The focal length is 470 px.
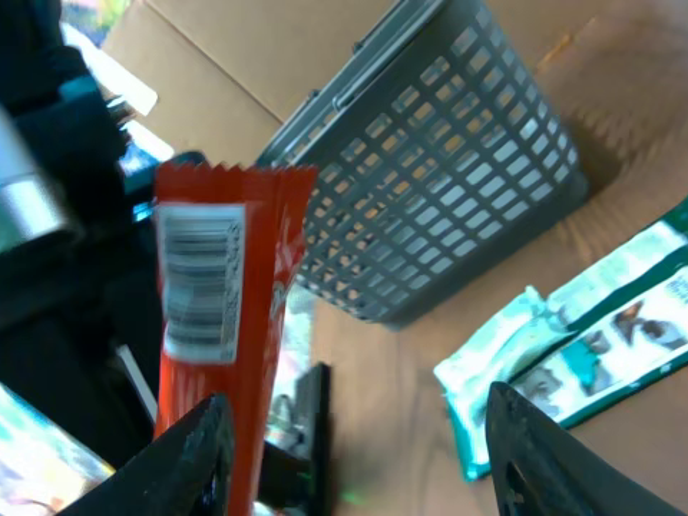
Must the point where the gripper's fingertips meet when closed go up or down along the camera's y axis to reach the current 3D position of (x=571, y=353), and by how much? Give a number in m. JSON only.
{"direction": "down", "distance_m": 0.046}

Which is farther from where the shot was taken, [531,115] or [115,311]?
[531,115]

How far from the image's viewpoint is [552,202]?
1.690 ft

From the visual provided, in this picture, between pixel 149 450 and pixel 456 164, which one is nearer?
pixel 149 450

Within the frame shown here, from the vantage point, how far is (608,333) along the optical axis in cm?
37.5

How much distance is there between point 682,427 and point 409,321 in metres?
0.361

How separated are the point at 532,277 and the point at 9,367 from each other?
0.490 metres

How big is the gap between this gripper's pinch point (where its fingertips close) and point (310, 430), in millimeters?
550

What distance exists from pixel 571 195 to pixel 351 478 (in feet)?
1.329

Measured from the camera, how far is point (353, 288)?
596mm

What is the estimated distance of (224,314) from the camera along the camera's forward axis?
98 millimetres

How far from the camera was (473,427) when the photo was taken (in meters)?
0.422

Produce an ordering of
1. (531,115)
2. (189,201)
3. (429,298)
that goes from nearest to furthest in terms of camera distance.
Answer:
(189,201), (531,115), (429,298)

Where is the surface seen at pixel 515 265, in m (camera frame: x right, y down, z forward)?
(0.202, 0.009, 0.545)

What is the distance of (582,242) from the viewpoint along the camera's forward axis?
19.00 inches

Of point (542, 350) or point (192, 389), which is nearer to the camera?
point (192, 389)

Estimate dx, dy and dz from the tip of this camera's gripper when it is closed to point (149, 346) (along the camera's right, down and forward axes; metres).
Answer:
(-0.056, -0.009, 0.037)

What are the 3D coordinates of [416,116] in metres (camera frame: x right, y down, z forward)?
(0.071, -0.137, 0.451)

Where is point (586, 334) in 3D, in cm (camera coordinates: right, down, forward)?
(20.6, 6.5, 39.0)

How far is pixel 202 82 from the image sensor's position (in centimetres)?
87.8

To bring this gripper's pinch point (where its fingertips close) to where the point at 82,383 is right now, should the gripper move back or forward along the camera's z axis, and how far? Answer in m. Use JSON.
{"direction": "forward", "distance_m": 0.029}

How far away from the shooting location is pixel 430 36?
0.402 meters

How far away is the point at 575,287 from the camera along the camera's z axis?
0.440 metres

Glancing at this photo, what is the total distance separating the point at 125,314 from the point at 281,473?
464mm

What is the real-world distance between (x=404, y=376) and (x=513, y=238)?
0.696 ft

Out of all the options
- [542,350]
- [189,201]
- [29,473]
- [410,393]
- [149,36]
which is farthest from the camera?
[29,473]

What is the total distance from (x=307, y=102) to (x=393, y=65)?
0.316 meters
